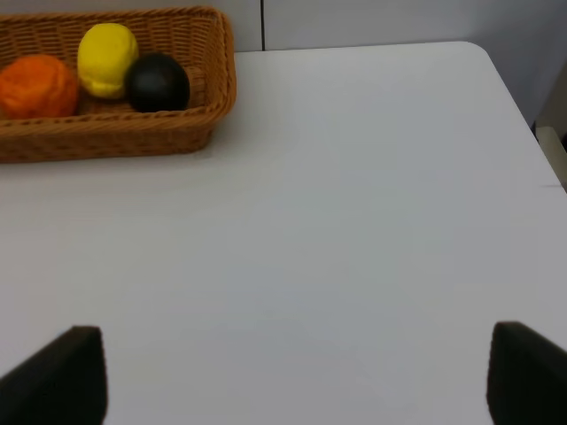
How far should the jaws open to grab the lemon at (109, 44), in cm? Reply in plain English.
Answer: For the lemon at (109, 44), the width is 5.3 centimeters.
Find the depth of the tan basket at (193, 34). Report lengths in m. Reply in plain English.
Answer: From the viewpoint of this photo, the tan basket at (193, 34) is 0.601 meters away.
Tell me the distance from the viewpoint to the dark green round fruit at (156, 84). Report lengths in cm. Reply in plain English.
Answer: The camera is separated from the dark green round fruit at (156, 84) by 51.1 centimeters.
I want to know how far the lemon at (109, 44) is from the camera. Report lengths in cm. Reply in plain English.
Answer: From where the picture was taken, the lemon at (109, 44) is about 53.5 centimeters away.
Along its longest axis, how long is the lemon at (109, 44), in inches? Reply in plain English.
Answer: End to end, the lemon at (109, 44) spans about 3.0 inches.
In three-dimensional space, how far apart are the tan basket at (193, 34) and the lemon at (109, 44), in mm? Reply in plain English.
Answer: Straight-line distance, the tan basket at (193, 34) to the lemon at (109, 44): 103 millimeters.
